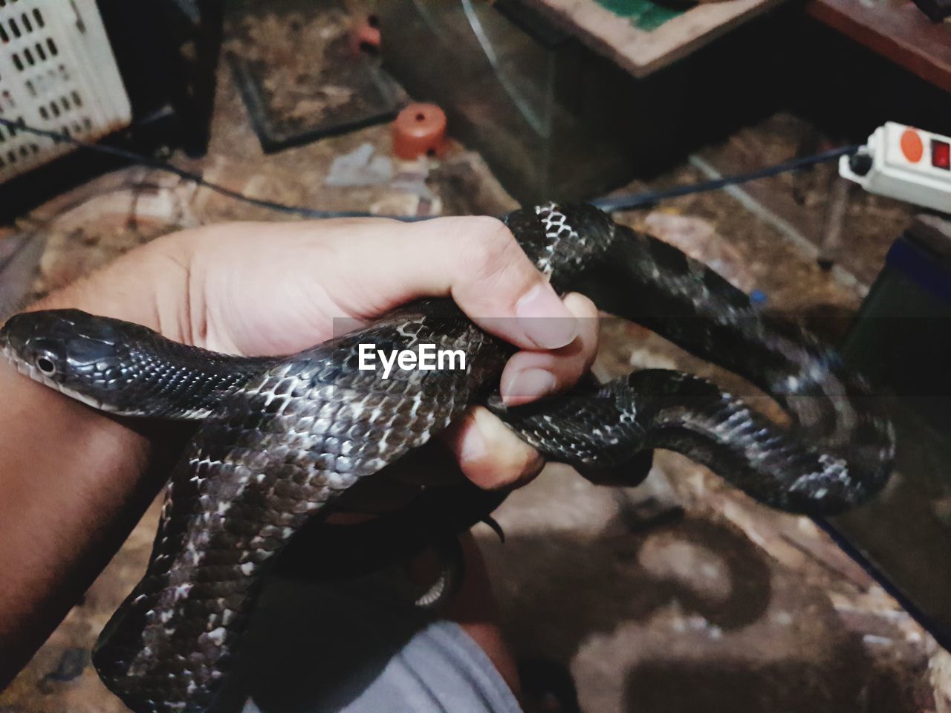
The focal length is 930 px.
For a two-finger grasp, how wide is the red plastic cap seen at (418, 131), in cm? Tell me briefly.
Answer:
The red plastic cap seen at (418, 131) is roughly 5 centimetres across.
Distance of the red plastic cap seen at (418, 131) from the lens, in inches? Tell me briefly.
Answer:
Looking through the camera, the red plastic cap seen at (418, 131) is about 31 inches away.
